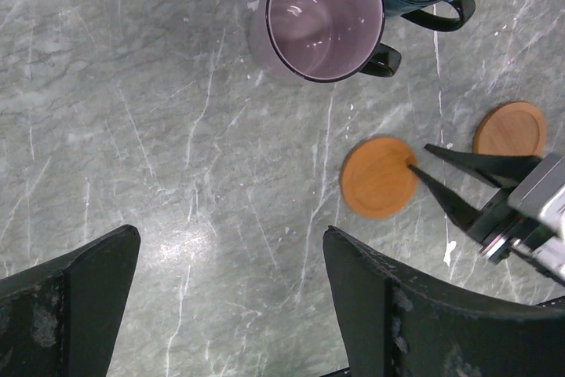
Q1. To extend this photo's scene beyond the gripper, continuing away from the navy mug at (413, 17), should I add canvas on the right or left edge?
A1. left

Q2. If the wrist camera rolled 180 degrees about its lens axis, on which side of the navy mug at (413, 17) would the mauve mug at (313, 37) appear, left or right?
A2. right

